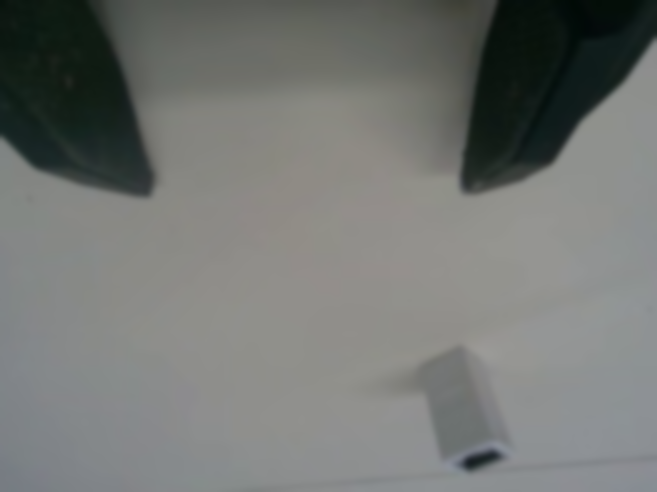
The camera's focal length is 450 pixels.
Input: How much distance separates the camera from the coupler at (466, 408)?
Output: About 5.5 inches.
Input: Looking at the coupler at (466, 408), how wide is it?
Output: About 0.9 inches.
